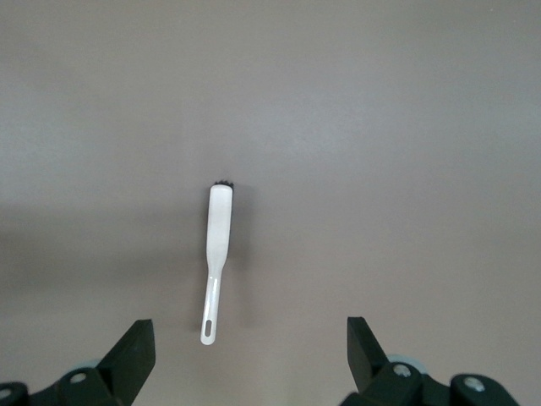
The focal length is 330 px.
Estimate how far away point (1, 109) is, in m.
0.579
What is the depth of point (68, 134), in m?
0.589
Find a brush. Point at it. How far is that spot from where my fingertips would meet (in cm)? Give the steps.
Where the fingertips would meet: pixel (251, 323), depth: about 16.4 cm
Brush: pixel (217, 254), depth: about 58.5 cm
Forward = object depth - fingertip depth = 58.5 - 16.4 = 42.1 cm
Right of the fingertips: about -8.7 cm
Down from the fingertips: about 2.9 cm
Total distance = sqrt(forward^2 + right^2 + down^2) = sqrt(42.1^2 + (-8.7)^2 + 2.9^2) = 43.1 cm
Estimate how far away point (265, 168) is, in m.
0.612
